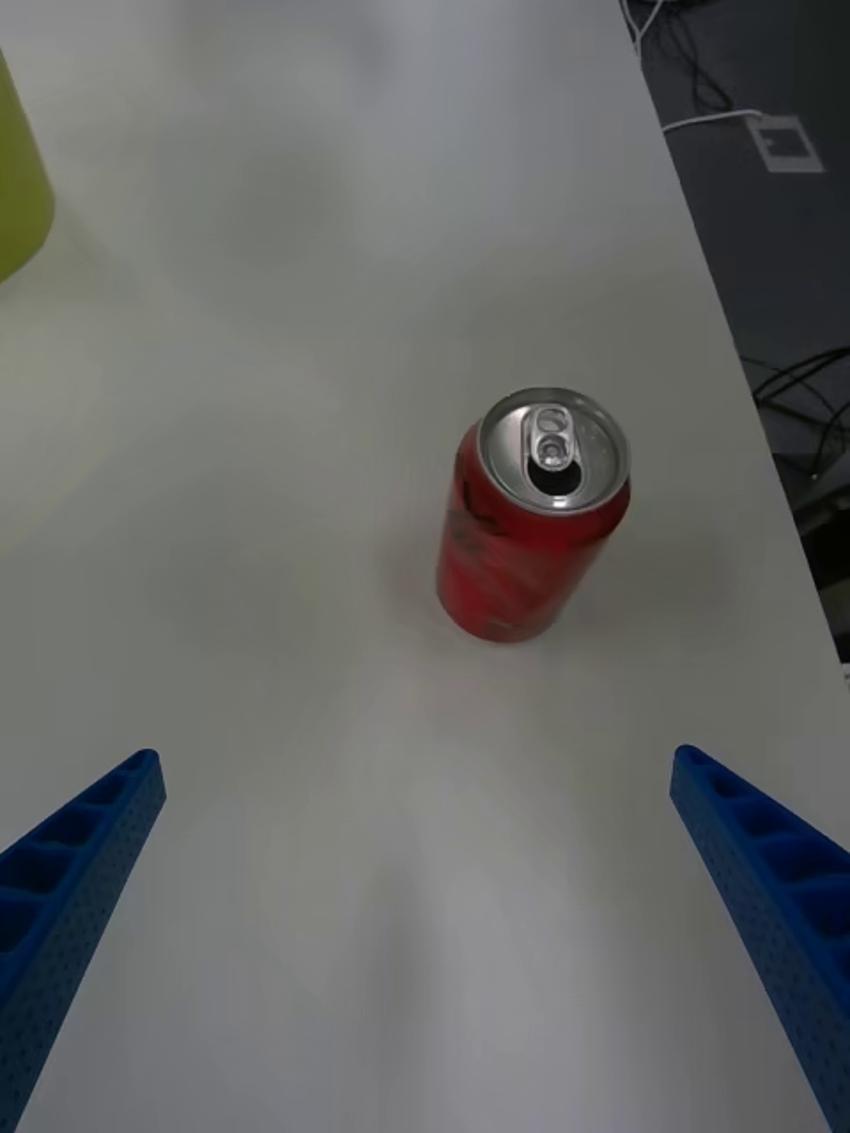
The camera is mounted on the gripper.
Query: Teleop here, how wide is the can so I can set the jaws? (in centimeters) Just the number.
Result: 6.2
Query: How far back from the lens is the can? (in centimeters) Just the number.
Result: 24.2
